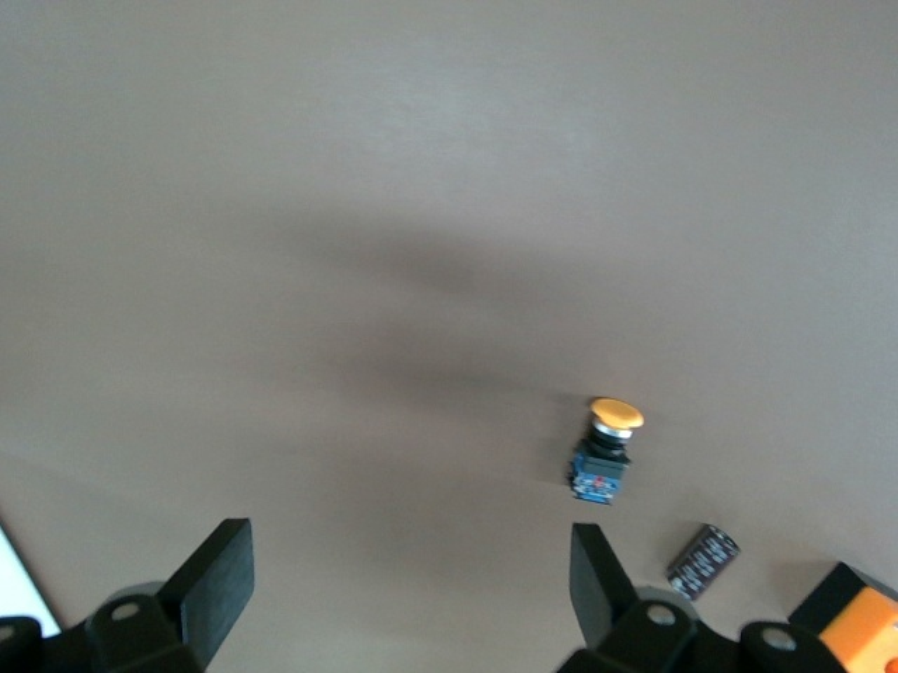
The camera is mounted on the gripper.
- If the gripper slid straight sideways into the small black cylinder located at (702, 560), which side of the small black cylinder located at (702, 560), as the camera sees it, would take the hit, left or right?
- Left.
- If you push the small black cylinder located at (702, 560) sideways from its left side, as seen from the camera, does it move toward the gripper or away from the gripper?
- Away from the gripper.
